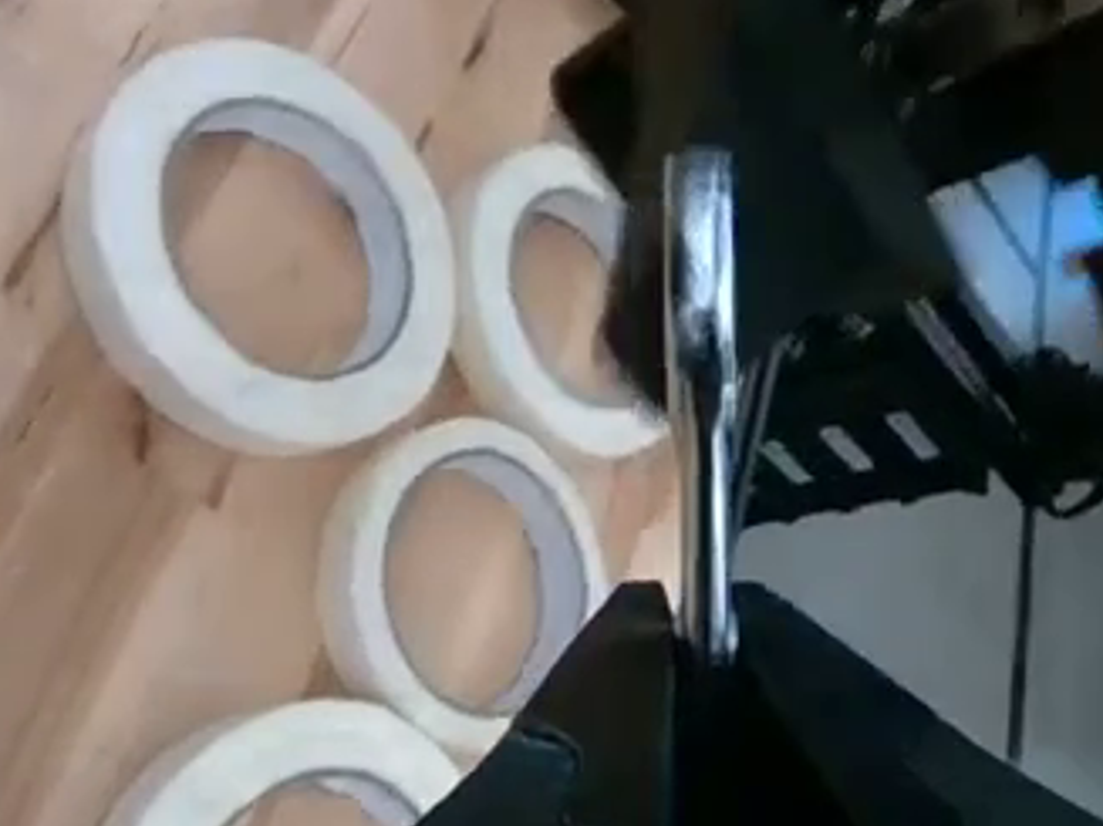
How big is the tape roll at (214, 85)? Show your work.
True size ~ 11.0 cm
Opposite edges: (113, 105), (414, 405)
Apparent size = sqrt((414 - 113)**2 + (405 - 105)**2) = 425 px
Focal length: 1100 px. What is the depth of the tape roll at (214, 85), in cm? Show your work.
Distance from the camera = focal length * true size / apparent size = 1100 * 11.0 / 425 = 28.5 cm
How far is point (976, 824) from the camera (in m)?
0.061
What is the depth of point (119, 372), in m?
0.275
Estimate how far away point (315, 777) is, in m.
0.279
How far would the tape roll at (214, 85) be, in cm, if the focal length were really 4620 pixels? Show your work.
Distance from the camera = focal length * true size / apparent size = 4620 * 11.0 / 425 = 119.6 cm
